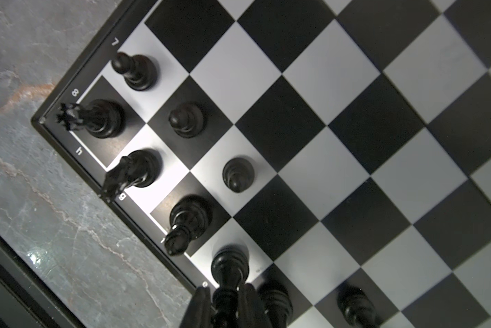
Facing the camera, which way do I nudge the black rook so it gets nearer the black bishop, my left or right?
Left
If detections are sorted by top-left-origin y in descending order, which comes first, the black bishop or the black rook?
The black bishop
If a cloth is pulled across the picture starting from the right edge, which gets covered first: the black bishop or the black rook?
The black bishop
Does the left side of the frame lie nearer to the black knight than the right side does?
Yes
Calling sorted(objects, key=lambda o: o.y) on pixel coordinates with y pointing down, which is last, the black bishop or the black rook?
The black bishop
